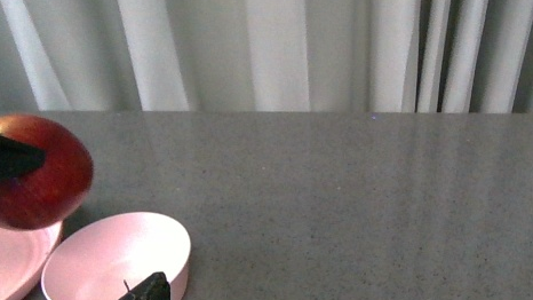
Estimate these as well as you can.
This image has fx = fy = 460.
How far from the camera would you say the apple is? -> 24.5 centimetres
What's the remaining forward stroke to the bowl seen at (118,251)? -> 26.1 centimetres
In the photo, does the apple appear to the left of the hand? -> Yes
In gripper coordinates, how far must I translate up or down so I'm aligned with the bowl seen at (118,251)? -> Down 20.0 centimetres
